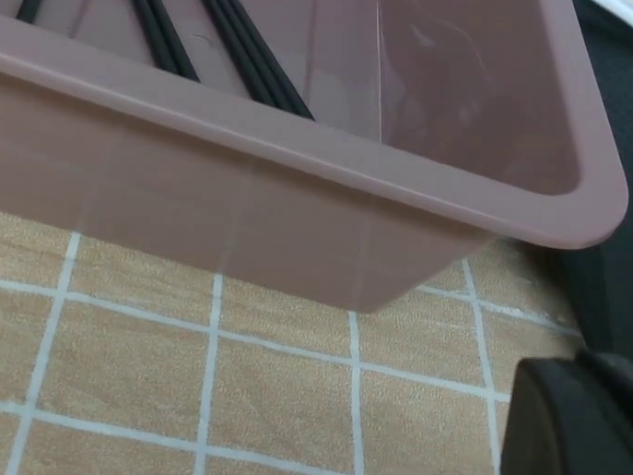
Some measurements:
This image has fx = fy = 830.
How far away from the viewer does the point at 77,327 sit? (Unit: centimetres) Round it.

24 centimetres

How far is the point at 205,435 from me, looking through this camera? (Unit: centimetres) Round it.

24 centimetres

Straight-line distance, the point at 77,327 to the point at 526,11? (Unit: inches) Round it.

7 inches

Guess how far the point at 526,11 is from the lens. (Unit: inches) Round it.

11 inches

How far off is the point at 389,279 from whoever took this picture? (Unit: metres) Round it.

0.26 metres

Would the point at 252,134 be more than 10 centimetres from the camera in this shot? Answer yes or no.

yes

